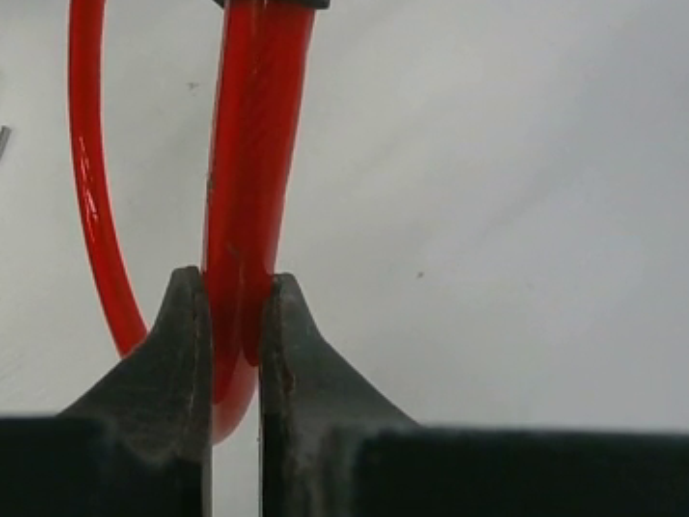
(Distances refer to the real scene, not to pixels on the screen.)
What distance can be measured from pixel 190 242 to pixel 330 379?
0.319 meters

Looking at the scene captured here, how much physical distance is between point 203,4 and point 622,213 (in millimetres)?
284

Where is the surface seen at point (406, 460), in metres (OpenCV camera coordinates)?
(0.003, 0.009, 0.035)

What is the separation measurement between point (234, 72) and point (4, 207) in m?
0.318

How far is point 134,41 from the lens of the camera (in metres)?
0.440

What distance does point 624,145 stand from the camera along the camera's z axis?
488mm

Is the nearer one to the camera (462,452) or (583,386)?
(462,452)

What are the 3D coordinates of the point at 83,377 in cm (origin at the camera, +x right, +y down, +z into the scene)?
(-12.7, 5.8, 36.2)

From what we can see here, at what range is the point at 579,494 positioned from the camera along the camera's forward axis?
3.5 cm

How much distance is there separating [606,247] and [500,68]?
13.0cm

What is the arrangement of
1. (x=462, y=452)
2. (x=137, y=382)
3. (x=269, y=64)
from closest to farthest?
1. (x=462, y=452)
2. (x=137, y=382)
3. (x=269, y=64)

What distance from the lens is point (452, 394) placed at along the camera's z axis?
0.401 meters

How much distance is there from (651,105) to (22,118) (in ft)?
1.284

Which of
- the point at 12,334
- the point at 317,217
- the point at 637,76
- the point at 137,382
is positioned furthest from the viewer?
the point at 637,76

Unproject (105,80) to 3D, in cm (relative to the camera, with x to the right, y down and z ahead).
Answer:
(-14.1, -10.5, 42.6)

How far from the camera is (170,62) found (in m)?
0.440

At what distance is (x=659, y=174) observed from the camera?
48.4 centimetres

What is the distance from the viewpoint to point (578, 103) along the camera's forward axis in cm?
49.3

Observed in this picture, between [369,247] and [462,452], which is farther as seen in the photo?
[369,247]

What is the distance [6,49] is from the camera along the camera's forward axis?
0.420m

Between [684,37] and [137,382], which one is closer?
[137,382]

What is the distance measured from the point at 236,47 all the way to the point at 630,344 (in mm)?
374

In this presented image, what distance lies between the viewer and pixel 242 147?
0.115 m
